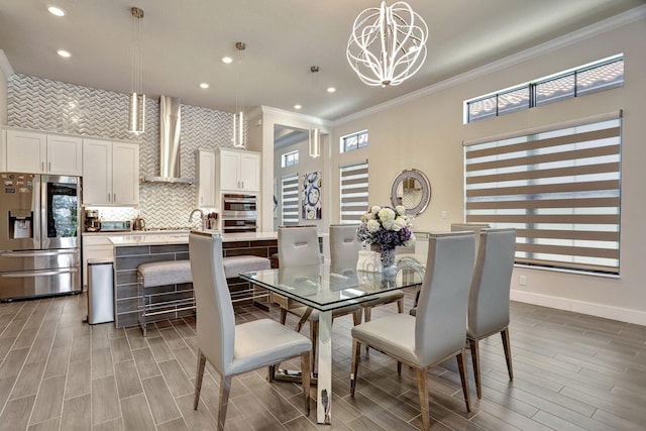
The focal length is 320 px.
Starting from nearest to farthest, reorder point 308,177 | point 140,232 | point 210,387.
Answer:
point 210,387 → point 140,232 → point 308,177

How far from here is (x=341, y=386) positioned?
7.22ft

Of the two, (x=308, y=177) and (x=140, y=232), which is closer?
(x=140, y=232)

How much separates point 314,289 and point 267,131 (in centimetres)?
490

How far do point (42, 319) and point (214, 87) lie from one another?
3.90 metres

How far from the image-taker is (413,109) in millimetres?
5574

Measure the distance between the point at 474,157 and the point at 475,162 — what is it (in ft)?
0.20

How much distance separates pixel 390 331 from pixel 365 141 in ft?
16.9

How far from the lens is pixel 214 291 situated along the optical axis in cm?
161

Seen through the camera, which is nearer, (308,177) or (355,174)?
(355,174)

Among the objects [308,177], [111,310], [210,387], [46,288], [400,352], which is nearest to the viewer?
[400,352]

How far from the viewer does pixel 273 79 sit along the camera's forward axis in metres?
4.92

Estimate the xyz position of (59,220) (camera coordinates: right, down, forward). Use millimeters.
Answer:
(-3696, 71, 4473)

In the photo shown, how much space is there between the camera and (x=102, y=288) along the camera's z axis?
133 inches

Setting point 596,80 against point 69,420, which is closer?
point 69,420

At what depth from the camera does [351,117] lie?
6.77m

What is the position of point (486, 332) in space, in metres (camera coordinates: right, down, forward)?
(1.07, 0.77, 2.09)

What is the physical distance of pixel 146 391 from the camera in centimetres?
211

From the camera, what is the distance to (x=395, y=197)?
5.88 meters

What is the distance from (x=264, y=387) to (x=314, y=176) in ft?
19.7

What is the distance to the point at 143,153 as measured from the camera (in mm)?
5711

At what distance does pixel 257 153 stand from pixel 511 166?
4328 millimetres

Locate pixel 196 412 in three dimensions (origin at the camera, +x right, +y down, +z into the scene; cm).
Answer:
(-75, 116, 188)
